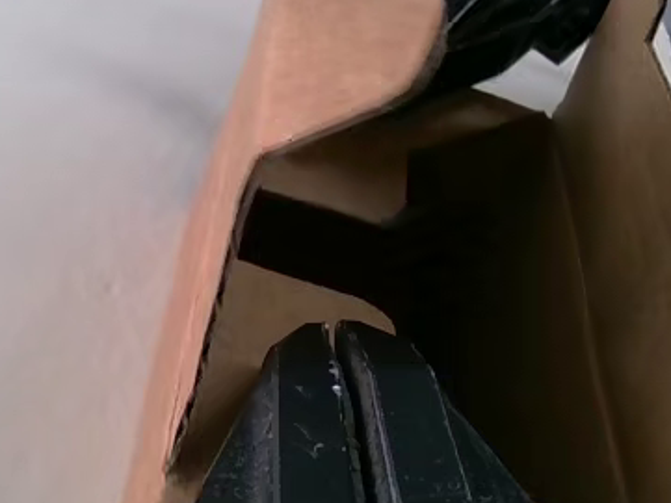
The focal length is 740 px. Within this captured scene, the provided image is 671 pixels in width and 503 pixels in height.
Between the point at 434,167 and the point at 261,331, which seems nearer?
the point at 261,331

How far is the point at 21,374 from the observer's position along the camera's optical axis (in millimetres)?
137

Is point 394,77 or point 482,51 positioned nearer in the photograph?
point 394,77

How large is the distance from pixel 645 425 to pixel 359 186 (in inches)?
2.84

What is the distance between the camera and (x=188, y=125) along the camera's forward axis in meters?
0.200

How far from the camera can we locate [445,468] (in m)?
0.065

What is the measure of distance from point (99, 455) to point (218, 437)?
0.054 meters

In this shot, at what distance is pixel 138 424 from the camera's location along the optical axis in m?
0.141

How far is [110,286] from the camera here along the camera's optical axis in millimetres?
158

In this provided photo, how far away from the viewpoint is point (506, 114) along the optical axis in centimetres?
15.7

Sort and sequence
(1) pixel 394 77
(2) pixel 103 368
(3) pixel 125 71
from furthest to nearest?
(3) pixel 125 71 > (2) pixel 103 368 > (1) pixel 394 77

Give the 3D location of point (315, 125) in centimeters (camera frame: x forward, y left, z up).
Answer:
(7.3, 0.2, 1.2)

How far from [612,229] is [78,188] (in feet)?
0.392

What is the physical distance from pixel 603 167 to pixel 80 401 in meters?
0.102

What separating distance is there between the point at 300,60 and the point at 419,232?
73mm

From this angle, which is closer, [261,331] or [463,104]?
[261,331]

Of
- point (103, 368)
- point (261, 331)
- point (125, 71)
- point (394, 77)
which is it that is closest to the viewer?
point (394, 77)

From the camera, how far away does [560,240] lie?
0.419 feet

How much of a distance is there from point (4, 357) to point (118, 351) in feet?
0.074

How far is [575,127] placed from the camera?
5.17 inches

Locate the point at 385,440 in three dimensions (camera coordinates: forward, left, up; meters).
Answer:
(0.067, -0.004, -0.017)

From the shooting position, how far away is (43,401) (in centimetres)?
13.5

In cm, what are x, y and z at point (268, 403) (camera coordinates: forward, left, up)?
(7.1, 0.7, -1.5)
